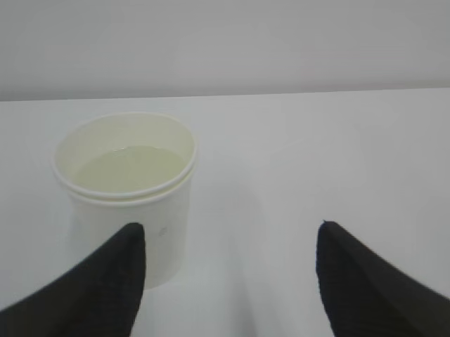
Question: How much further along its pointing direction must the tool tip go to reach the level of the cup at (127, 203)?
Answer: About 3.7 cm, forward only.

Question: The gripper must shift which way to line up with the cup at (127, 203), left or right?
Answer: Left, that's it.

